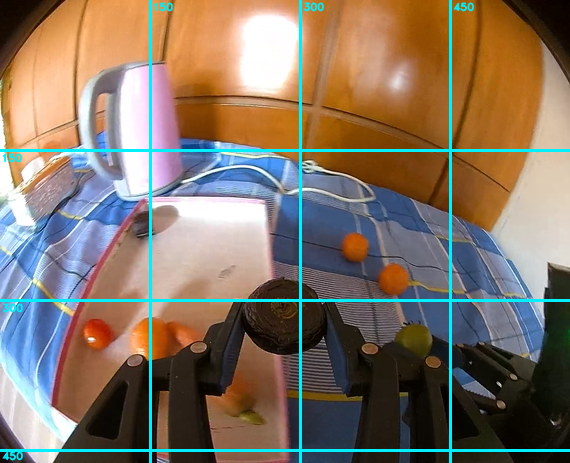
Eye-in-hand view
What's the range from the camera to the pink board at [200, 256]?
0.243 m

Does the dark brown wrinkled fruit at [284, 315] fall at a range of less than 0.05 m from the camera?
no

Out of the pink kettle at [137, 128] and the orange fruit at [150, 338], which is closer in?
the orange fruit

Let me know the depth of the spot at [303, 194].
0.369 m

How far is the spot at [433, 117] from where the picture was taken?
0.374 m

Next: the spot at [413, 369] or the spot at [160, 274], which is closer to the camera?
the spot at [413, 369]

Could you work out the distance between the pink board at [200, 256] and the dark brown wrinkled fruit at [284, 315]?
0.173 m

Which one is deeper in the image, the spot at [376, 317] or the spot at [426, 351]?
the spot at [376, 317]

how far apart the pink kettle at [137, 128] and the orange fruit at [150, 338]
0.302 m

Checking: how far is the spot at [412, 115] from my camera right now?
0.385 m

